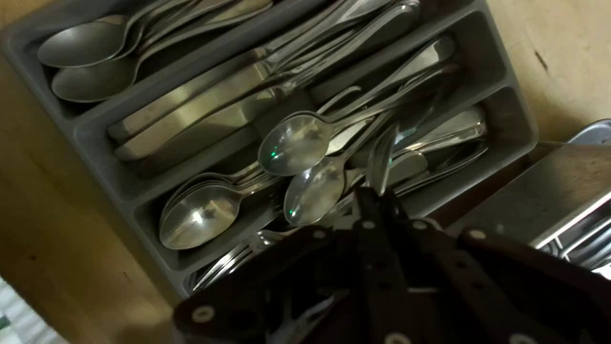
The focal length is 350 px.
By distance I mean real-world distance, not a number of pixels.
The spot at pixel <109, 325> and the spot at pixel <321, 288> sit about 26.7cm from each other.
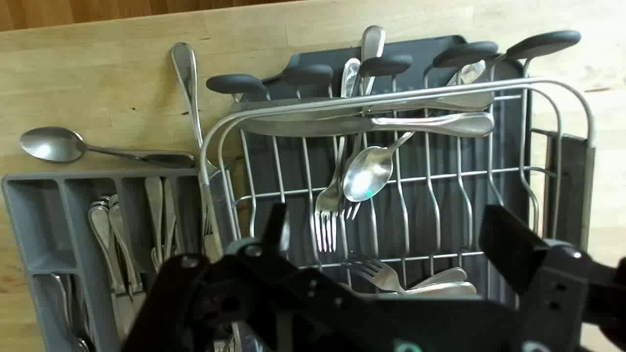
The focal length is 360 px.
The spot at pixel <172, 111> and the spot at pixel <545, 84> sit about 40.1cm from each other.
